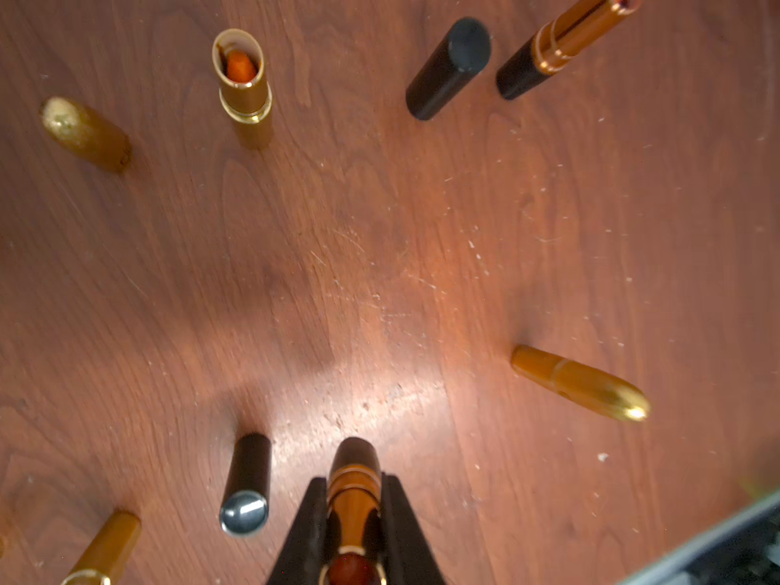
[request] Judging by the image, how wide do you think the black cap at column 459, row 57 is?
[reply] I'd put it at 0.020 metres.
[request] Report the depth value at the black cap at column 459, row 57.
[reply] 0.136 metres, roughly.
